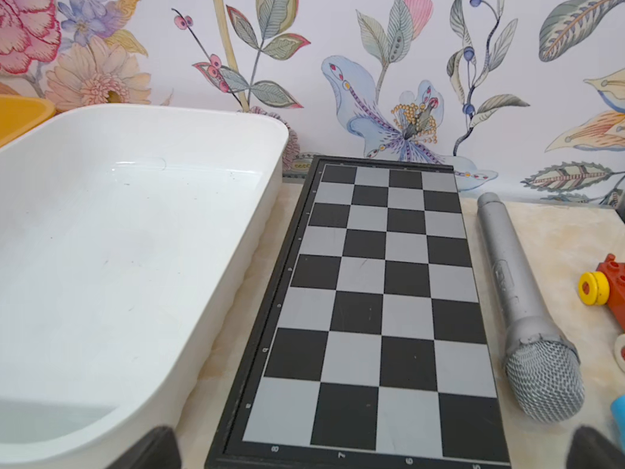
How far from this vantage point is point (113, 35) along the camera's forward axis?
0.48 m

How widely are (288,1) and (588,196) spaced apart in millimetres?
415

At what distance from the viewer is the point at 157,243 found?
412mm

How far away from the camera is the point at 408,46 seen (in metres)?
0.42

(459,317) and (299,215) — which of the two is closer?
(459,317)

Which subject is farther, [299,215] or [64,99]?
[64,99]

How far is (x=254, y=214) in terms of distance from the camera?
0.33 metres

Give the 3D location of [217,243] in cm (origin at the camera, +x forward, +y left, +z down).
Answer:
(40.7, 8.7, 0.7)

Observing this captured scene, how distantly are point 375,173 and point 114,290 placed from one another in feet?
0.86

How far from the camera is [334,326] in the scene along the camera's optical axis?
27.7 centimetres

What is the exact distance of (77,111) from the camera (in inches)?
19.00

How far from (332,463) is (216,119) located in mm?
370

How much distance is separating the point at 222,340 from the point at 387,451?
0.16m

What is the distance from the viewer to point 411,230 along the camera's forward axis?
0.35 meters

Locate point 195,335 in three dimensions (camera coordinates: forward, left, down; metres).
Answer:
(0.253, 0.067, 0.055)

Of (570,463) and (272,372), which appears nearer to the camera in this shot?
(570,463)

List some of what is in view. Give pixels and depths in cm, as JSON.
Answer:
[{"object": "chessboard", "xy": [373, 306], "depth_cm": 28.8}]

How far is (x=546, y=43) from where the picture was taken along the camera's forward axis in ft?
1.25
